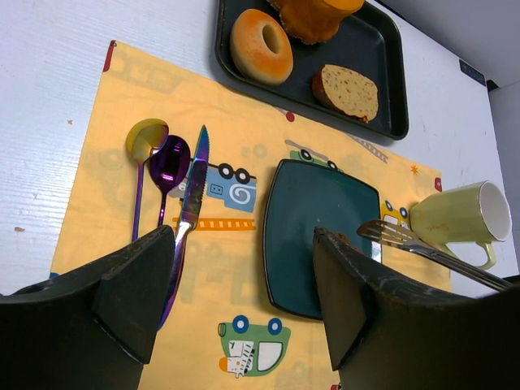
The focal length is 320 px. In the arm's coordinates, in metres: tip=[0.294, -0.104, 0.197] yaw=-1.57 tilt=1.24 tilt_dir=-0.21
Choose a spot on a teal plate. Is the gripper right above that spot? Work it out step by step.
Teal plate: pixel (311, 195)
Spot straight below the gripper: (148, 263)
Gap right in the picture: about 0.182 m
Gap up in the picture: about 0.090 m
Picture right, in the arm's axes = (cos(yaw), sin(yaw)) = (cos(-1.57), sin(-1.57)) = (0.001, -1.000)
Picture up, in the arm's axes = (-sin(yaw), cos(yaw)) = (1.000, 0.001)
Move = gap right * picture right + gap up * picture up = 0.182 * (0.001, -1.000) + 0.090 * (1.000, 0.001) = (0.090, -0.182) m
Target = tip + move = (0.294, -0.104) + (0.090, -0.182) = (0.384, -0.286) m
Length of the move = sqrt(0.090^2 + (-0.182)^2) = 0.203 m
Lined up (within 0.02 m)? 0.203 >= 0.02, so no
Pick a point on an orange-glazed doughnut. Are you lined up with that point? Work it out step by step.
Orange-glazed doughnut: pixel (261, 46)
Spot straight below the gripper: (148, 263)
Gap right in the picture: about 0.093 m
Gap up in the picture: about 0.251 m
Picture right, in the arm's axes = (cos(yaw), sin(yaw)) = (cos(-1.57), sin(-1.57)) = (0.001, -1.000)
Picture up, in the arm's axes = (-sin(yaw), cos(yaw)) = (1.000, 0.001)
Move = gap right * picture right + gap up * picture up = 0.093 * (0.001, -1.000) + 0.251 * (1.000, 0.001) = (0.251, -0.093) m
Target = tip + move = (0.294, -0.104) + (0.251, -0.093) = (0.545, -0.197) m
Length of the move = sqrt(0.251^2 + (-0.093)^2) = 0.268 m
Lined up (within 0.02 m)? 0.268 >= 0.02, so no
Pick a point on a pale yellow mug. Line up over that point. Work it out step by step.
Pale yellow mug: pixel (472, 213)
Spot straight below the gripper: (148, 263)
Gap right in the picture: about 0.376 m
Gap up in the picture: about 0.073 m
Picture right, in the arm's axes = (cos(yaw), sin(yaw)) = (cos(-1.57), sin(-1.57)) = (0.001, -1.000)
Picture up, in the arm's axes = (-sin(yaw), cos(yaw)) = (1.000, 0.001)
Move = gap right * picture right + gap up * picture up = 0.376 * (0.001, -1.000) + 0.073 * (1.000, 0.001) = (0.073, -0.376) m
Target = tip + move = (0.294, -0.104) + (0.073, -0.376) = (0.367, -0.480) m
Length of the move = sqrt(0.073^2 + (-0.376)^2) = 0.383 m
Lined up before moving (within 0.02 m)? 0.383 >= 0.02, so no
